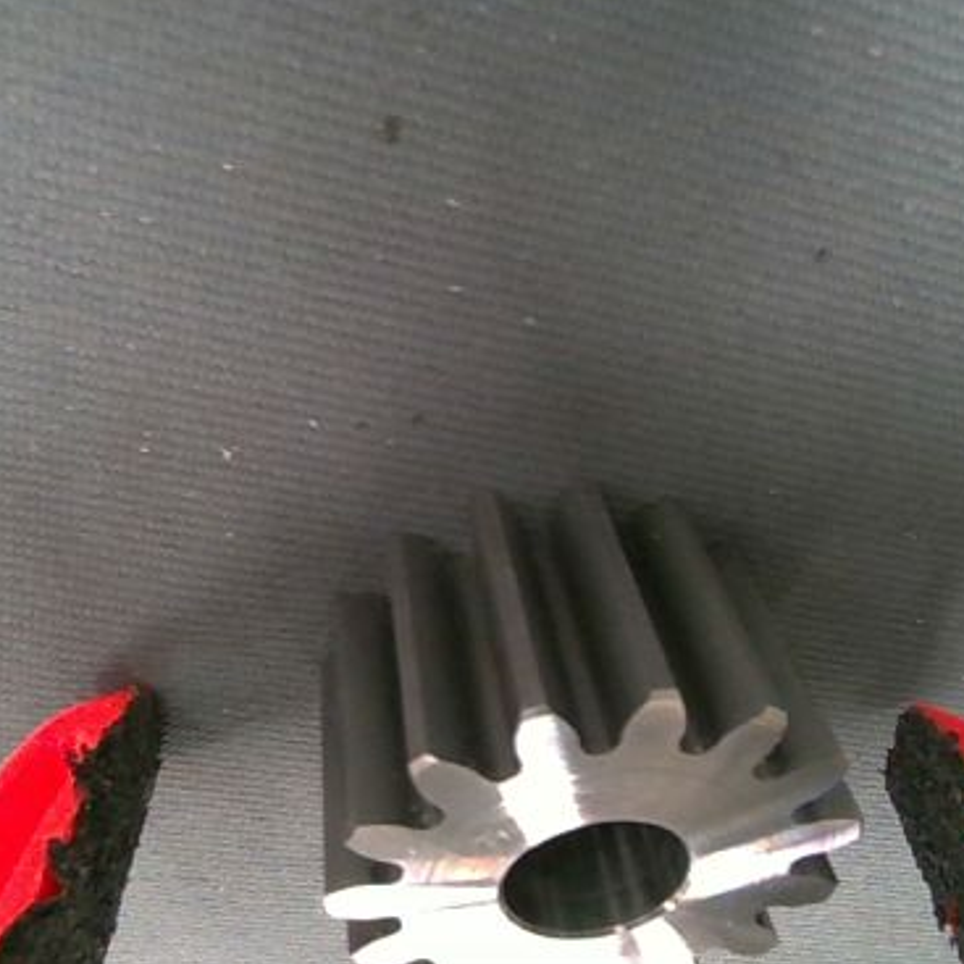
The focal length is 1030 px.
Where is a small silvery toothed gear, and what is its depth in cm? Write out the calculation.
Pixel: (584, 763)
Edge pixels: (326, 766), (833, 738)
Apparent size = sqrt((833 - 326)**2 + (766 - 738)**2) = 508 px
Real size ~ 3.7 cm
Distance = focal length * real size / apparent size = 1030 * 3.7 / 508 = 7.5 cm
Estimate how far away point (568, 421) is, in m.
0.082
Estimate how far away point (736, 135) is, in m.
0.070
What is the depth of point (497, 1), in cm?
6.4
